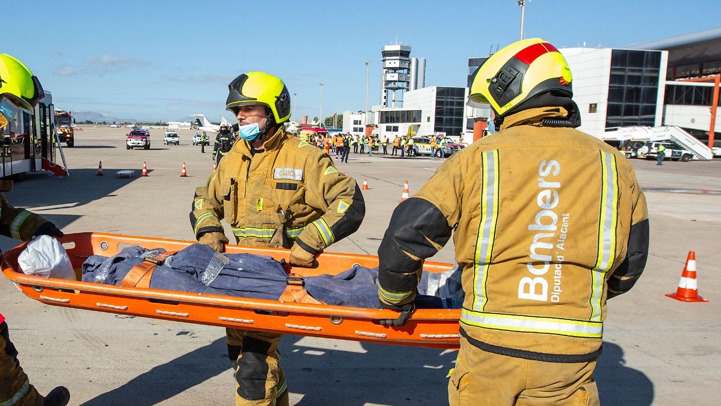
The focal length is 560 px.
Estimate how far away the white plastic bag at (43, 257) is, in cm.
335.7
